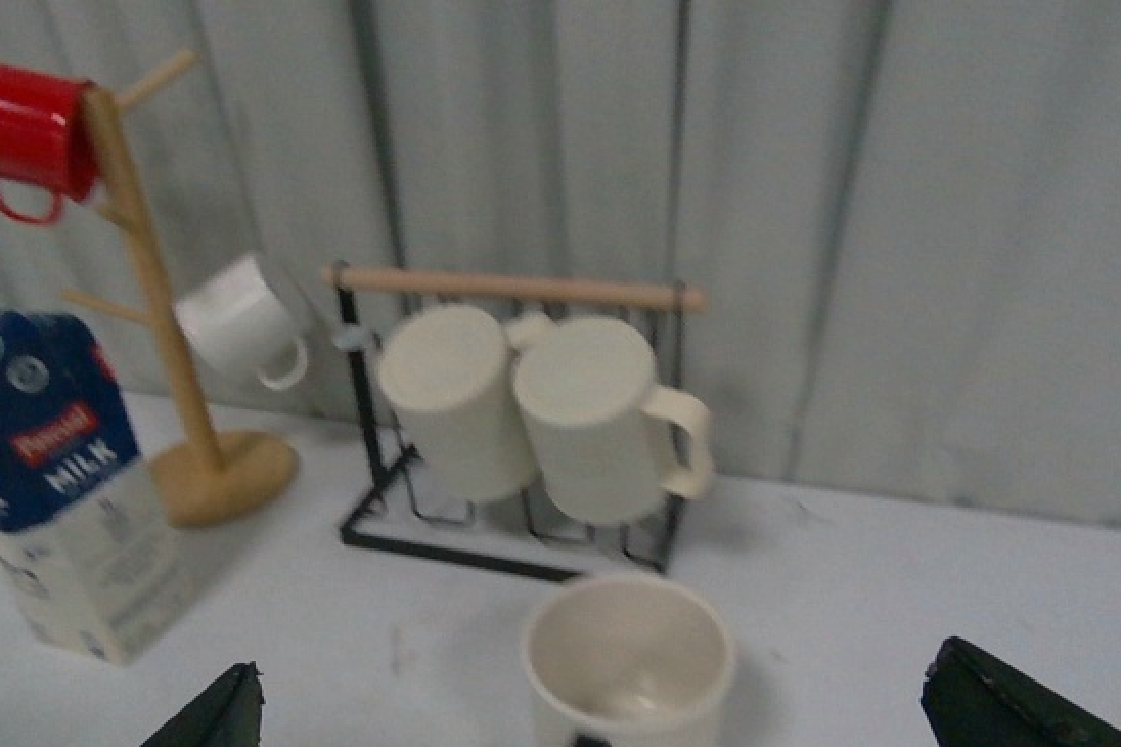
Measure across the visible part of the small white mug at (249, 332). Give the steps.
Physical span ≈ 6.5 cm
Edges: (206, 361), (286, 309)
Span in pixels = √((286 - 206)² + (361 - 309)²) = 95 px
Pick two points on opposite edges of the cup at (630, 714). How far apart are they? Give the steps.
Physical span ≈ 8.1 cm
Edges: (534, 730), (722, 700)
Span in pixels = √((722 - 534)² + (730 - 700)²) = 190 px
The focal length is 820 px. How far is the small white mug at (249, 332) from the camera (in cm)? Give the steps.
Depth = focal length · physical span / span in pixels = 820 · 6.5 / 95 = 56.1 cm
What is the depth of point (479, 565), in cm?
54.1
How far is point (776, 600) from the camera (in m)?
0.497
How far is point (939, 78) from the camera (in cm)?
39.2
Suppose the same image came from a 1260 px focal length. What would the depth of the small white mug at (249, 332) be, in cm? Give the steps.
Depth = focal length · physical span / span in pixels = 1260 · 6.5 / 95 = 86.2 cm
